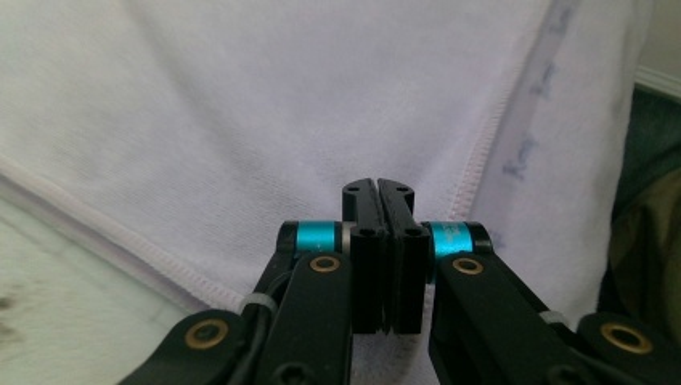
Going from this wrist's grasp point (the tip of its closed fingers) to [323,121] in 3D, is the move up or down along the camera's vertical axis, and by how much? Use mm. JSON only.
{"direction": "up", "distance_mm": 41}

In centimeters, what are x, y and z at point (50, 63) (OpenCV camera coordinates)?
(-14.9, -6.7, 17.8)

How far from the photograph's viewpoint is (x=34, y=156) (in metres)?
0.15

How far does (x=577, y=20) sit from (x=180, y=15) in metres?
0.23

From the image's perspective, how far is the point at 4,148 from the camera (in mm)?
152

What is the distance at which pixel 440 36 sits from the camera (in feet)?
0.63

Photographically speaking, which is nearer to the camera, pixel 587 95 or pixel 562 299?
pixel 562 299

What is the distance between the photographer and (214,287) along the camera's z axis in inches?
4.91

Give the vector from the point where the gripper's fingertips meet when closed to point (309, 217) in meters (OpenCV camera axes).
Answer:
(-0.021, 0.001, 0.011)

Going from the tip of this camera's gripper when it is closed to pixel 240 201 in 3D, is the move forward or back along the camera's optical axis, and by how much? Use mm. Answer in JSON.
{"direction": "forward", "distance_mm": 26}

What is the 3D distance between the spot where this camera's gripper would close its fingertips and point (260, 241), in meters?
0.04

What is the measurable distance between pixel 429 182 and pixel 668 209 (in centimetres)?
20.1

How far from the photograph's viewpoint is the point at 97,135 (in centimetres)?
15.6

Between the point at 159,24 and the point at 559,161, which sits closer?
the point at 559,161

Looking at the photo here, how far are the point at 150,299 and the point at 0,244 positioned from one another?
64 mm

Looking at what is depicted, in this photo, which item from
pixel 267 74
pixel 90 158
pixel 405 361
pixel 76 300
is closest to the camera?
pixel 405 361

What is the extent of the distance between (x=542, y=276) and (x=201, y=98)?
16.0 cm

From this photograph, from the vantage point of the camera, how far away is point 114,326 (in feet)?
0.39

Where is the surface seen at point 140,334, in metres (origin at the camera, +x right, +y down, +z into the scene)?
(-0.067, 0.048, 0.117)

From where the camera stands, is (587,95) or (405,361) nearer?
(405,361)

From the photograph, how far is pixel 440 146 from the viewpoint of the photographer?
153 millimetres

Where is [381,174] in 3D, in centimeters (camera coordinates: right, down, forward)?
(1.6, -0.8, 14.1)

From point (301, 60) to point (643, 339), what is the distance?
0.561 ft

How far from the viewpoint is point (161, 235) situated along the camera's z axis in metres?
0.13

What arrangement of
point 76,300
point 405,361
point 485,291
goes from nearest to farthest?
1. point 485,291
2. point 405,361
3. point 76,300

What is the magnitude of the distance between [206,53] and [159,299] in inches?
4.88

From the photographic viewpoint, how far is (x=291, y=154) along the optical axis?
144 millimetres
